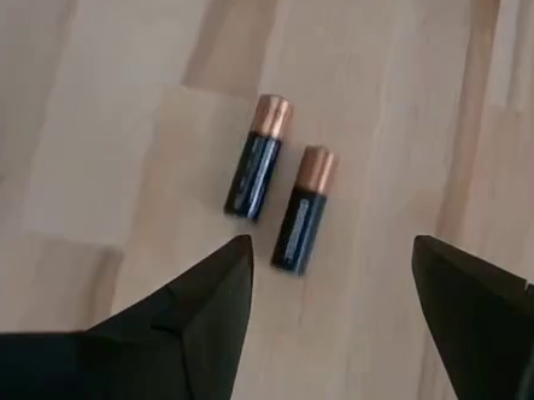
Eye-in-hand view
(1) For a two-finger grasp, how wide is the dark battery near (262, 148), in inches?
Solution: Best guess: 0.5 inches.
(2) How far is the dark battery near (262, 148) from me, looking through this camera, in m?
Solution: Somewhere near 0.152 metres.
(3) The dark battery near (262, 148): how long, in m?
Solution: 0.049 metres, roughly.
